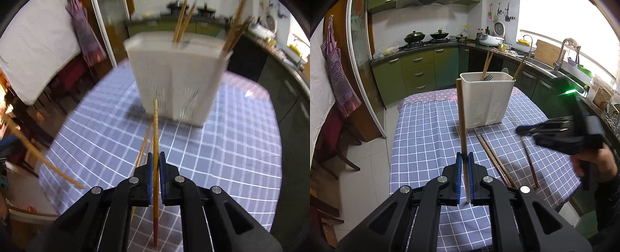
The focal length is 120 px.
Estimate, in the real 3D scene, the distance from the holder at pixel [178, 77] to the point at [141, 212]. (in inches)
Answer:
Around 8.5 in, point to point.
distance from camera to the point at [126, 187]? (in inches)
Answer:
The point at [126, 187] sits about 2.8 in away.
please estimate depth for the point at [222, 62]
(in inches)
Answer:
4.2 in or so.
